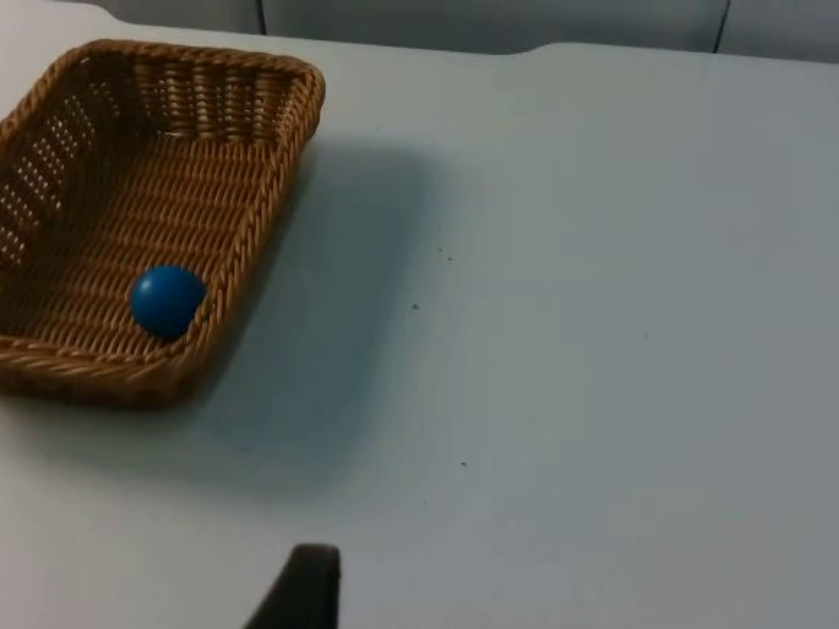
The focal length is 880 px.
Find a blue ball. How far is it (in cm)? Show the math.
Position in the image: (168, 295)
Endpoints: (147, 331), (180, 268)
Size in pixels = sqrt((180 - 147)^2 + (331 - 268)^2) = 71 px
Actual size ≈ 4.0 cm
Depth = focal length * actual size / size in pixels = 880 * 4.0 / 71 = 49.6 cm
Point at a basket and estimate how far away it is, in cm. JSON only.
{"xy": [146, 155], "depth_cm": 63.4}
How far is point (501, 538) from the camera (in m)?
0.414
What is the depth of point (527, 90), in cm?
69.1
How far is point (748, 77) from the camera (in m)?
0.691
